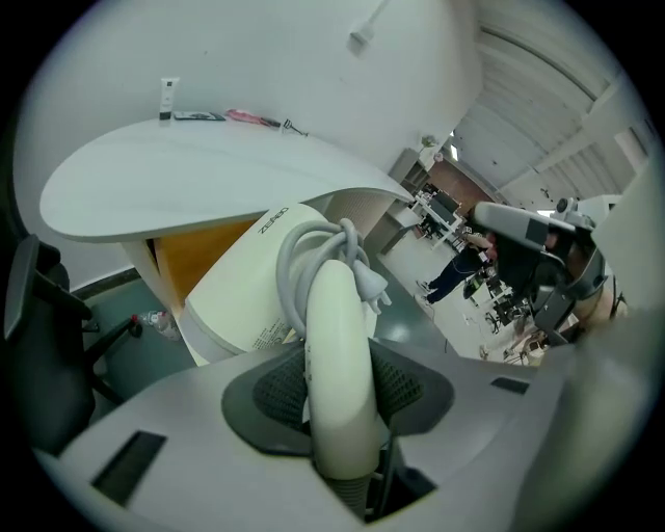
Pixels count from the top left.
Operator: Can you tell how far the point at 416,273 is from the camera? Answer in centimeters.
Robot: 212.9
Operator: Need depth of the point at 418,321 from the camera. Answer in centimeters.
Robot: 136.2
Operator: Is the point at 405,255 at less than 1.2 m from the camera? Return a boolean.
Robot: false
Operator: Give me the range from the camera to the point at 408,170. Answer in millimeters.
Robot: 1179
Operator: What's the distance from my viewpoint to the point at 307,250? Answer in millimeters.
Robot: 105
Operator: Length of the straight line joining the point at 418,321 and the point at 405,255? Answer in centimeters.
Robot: 124.3
